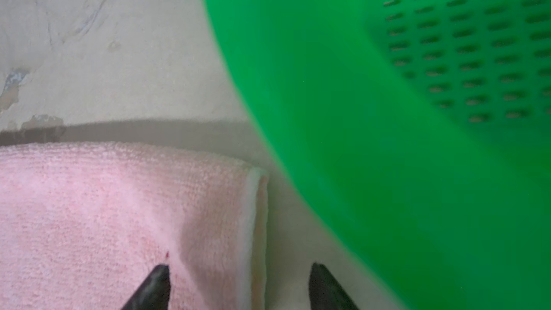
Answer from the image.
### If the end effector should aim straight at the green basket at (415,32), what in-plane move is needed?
7.6 centimeters to the right, 7.4 centimeters up

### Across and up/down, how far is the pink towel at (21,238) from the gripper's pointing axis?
13.2 centimeters to the left, 3.7 centimeters down

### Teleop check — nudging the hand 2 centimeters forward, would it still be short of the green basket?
yes

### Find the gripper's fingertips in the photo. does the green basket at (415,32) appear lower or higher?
higher

